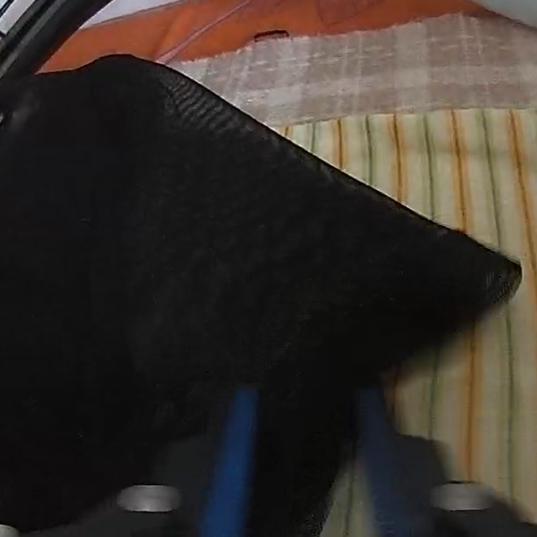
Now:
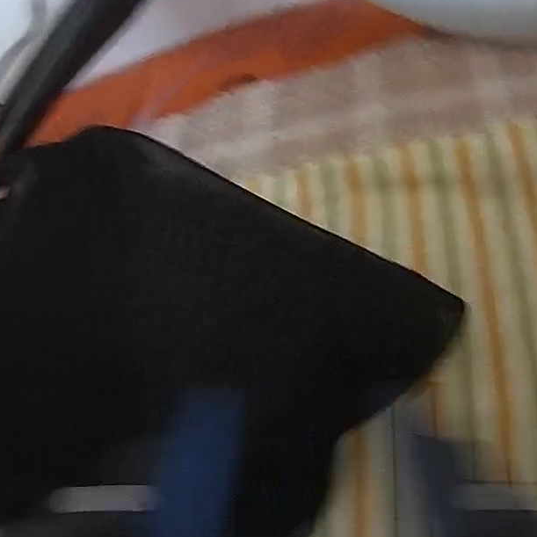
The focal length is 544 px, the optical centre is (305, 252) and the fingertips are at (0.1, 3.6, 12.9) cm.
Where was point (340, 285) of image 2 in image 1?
[376, 241]
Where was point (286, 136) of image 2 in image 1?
[319, 91]
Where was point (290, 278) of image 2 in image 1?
[322, 228]
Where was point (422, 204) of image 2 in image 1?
[467, 171]
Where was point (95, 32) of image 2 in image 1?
out of view
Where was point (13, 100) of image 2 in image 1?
[24, 28]
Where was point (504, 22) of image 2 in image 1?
out of view
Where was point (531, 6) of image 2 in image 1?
out of view
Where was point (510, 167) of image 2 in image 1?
out of view
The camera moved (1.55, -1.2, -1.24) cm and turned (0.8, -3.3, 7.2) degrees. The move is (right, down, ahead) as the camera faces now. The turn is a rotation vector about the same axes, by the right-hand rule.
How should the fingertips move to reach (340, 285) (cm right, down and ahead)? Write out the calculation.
Same point in image 1: (376, 241)
Lens distortion: small
Without the rotation = (376, 241) rotated by (-0.8, 3.3, -7.2) degrees = (407, 238)
Shift in x = 407 - 340 = 67 px
Pixels from centre = 407 - 305 = 102 px
Depth = (focal length × move right - pixels from centre × move ahead) / shift = (544 × 1.55 - 102 × (-1.24)) / 67 = (843.2 - (-126.48)) / 67 = 969.68 / 67 = 14.5 cm
Right of the camera = (x - centre x) × depth / focal length = (340 - 305) × 14.5 / 544 = 0.9 cm
Down from the camera = (y - centre y) × depth / focal length = (285 - 252) × 14.5 / 544 = 0.9 cm
Offset = (right, down, depth) - fingertips = (0.9, 0.9, 14.5) - (0.1, 3.6, 12.9) = (0.8, -2.7, 1.6) cm
Is that point where the fingertips would close? no
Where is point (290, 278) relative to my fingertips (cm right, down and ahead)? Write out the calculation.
Same point in image 1: (322, 228)
Lens distortion: small
Without the rotation = (322, 228) rotated by (-0.8, 3.3, -7.2) degrees = (351, 232)
Shift in x = 351 - 290 = 61 px
Pixels from centre = 351 - 305 = 46 px
Depth = (focal length × move right - pixels from centre × move ahead) / shift = (544 × 1.55 - 46 × (-1.24)) / 61 = (843.2 - (-57.04)) / 61 = 900.24 / 61 = 14.8 cm
Right of the camera = (x - centre x) × depth / focal length = (290 - 305) × 14.8 / 544 = -0.4 cm
Down from the camera = (y - centre y) × depth / focal length = (278 - 252) × 14.8 / 544 = 0.7 cm
Offset = (right, down, depth) - fingertips = (-0.4, 0.7, 14.8) - (0.1, 3.6, 12.9) = (-0.5, -2.9, 1.9) cm
Is that point where the fingertips would close? no
